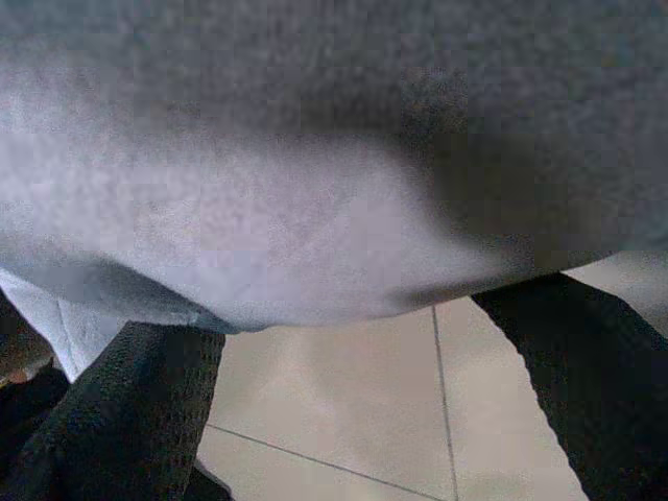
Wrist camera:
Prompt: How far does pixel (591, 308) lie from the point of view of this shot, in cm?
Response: 7.1 cm

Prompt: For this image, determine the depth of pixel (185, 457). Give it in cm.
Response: 7.5 cm

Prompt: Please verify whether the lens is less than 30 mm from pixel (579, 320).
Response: nope

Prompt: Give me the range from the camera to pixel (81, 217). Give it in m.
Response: 0.057 m

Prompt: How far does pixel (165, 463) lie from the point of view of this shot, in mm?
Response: 67 mm

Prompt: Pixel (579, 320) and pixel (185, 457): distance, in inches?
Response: 2.8 in

